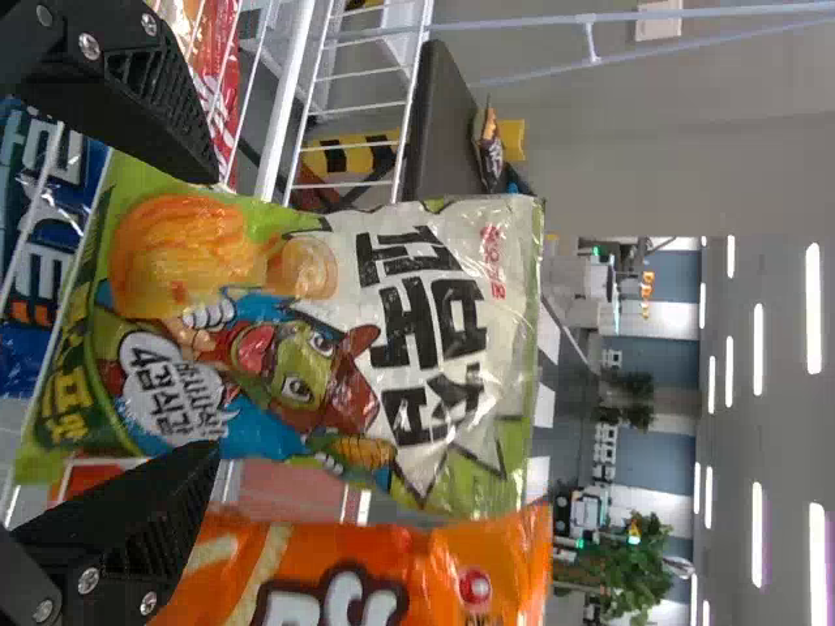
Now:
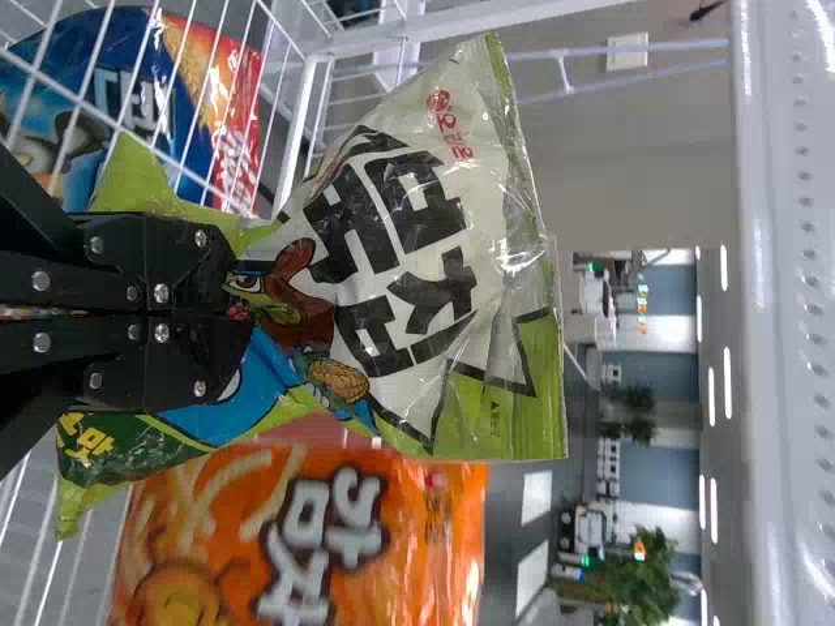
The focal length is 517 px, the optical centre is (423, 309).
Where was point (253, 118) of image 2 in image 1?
[230, 59]
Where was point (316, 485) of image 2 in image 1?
[301, 596]
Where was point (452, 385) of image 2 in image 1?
moved
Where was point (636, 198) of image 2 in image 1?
[658, 181]
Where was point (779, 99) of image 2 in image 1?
out of view
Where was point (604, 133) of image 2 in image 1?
[629, 109]
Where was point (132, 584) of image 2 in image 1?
out of view
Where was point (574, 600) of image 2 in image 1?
[568, 583]
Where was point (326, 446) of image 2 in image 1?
[318, 529]
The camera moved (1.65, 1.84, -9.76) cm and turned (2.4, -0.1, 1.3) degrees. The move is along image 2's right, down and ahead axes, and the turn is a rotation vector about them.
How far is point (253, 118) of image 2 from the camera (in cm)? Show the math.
Match in image 1: (230, 59)
Lens distortion: small
Without the rotation = (230, 59) rotated by (-2.4, 0.1, -1.3) degrees = (229, 90)
Parallax in y = 90 - 118 = -28 px
Pixels from centre = 90 - 309 = -219 px
Depth = (focal length * move down - pixels from centre * move ahead) / parallax = (517 * 1.84 - (-219) * (-9.76)) / (-28) = (951.28 - 2137.44) / (-28) = -1186.16 / (-28) = 42.4 cm
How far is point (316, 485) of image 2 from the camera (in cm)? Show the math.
Match in image 1: (301, 596)
Lens distortion: small
Without the rotation = (301, 596) rotated by (-2.4, 0.1, -1.3) degrees = (306, 628)
Parallax in y = 628 - 485 = 143 px
Pixels from centre = 628 - 309 = 319 px
Depth = (focal length * move down - pixels from centre * move ahead) / parallax = (517 * 1.84 - 319 * (-9.76)) / 143 = (951.28 - (-3113.44)) / 143 = 4064.72 / 143 = 28.4 cm
